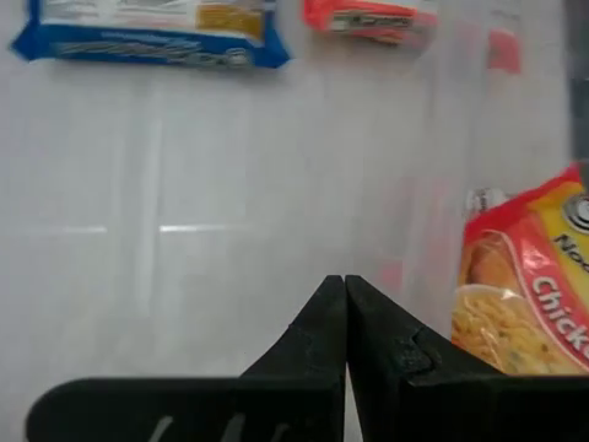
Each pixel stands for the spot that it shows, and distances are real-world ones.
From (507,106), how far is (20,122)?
30.6 centimetres

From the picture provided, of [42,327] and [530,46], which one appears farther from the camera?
[530,46]

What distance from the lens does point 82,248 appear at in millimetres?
230

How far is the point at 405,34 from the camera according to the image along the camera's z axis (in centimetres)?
24.2

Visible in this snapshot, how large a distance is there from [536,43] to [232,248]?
10.01 inches

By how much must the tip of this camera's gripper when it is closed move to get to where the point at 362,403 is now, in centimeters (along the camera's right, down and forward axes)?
(0.0, 1.7, -2.8)

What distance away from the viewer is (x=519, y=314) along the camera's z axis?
17.3 centimetres

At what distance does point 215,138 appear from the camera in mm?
244

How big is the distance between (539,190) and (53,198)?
0.879ft

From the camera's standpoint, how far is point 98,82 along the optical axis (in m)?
0.238

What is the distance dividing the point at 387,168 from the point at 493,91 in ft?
0.314

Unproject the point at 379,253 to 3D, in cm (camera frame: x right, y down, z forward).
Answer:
(5.4, 2.1, 25.0)

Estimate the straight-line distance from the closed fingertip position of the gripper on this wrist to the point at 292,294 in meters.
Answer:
0.137

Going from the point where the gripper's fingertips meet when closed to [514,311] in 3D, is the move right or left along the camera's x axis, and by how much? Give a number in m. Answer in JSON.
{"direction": "right", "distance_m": 0.085}

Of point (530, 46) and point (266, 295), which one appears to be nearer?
point (266, 295)

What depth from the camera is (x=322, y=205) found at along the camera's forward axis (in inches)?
9.78

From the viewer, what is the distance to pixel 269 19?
9.19 inches

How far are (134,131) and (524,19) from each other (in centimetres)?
27.6

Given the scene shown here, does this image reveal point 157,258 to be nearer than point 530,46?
Yes

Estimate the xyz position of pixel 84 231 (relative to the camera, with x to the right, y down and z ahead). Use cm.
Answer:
(-12.1, 0.6, 23.1)

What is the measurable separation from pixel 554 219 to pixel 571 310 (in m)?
0.045

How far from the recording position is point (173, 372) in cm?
23.1

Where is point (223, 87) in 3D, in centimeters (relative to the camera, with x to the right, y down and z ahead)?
(-4.3, -8.2, 24.7)

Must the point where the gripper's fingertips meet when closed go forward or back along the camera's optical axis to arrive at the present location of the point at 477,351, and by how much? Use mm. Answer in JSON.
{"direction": "forward", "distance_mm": 65}

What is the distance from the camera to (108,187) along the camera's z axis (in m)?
0.234
